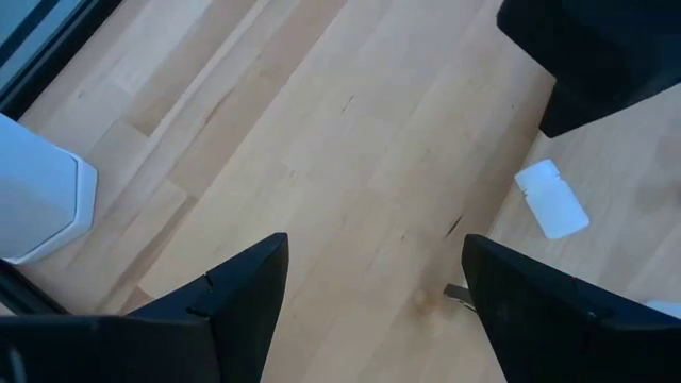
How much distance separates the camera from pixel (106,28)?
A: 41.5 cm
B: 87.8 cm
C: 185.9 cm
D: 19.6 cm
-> A: 41.5 cm
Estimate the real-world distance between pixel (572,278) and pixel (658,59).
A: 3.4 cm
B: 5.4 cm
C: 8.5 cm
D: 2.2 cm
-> C: 8.5 cm
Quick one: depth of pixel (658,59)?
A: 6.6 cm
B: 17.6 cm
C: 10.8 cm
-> C: 10.8 cm
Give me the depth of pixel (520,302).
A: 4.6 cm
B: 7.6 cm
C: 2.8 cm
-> B: 7.6 cm
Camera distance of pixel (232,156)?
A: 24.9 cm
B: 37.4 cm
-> B: 37.4 cm
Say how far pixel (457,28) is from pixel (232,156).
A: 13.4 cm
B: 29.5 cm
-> B: 29.5 cm
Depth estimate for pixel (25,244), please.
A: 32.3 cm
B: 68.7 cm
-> A: 32.3 cm
